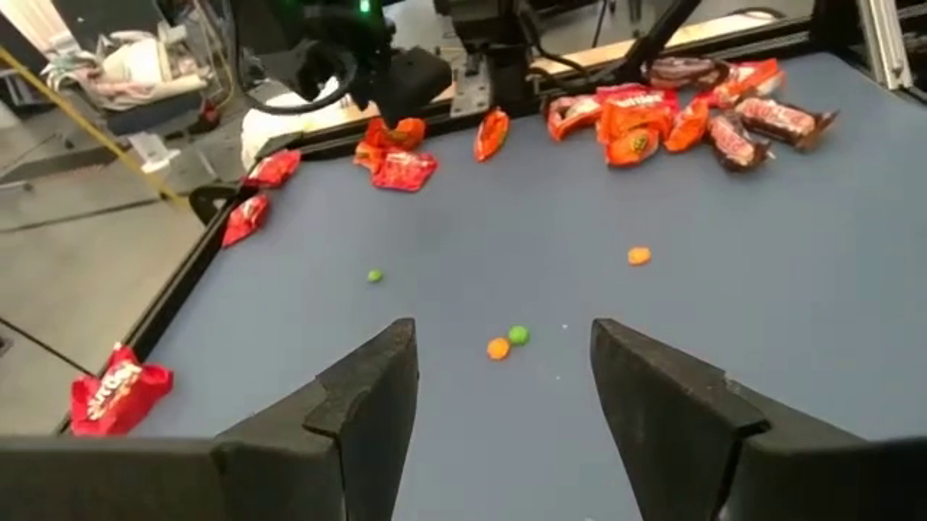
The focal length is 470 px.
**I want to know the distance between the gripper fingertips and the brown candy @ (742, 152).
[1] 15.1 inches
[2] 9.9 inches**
[1]

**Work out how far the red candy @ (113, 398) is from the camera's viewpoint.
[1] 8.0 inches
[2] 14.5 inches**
[2]

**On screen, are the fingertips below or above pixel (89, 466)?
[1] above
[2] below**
[1]

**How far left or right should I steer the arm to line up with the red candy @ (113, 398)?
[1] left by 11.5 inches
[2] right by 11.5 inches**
[1]

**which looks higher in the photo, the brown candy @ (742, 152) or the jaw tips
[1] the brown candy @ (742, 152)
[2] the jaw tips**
[1]

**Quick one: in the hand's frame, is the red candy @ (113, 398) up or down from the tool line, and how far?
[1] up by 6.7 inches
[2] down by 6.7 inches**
[2]

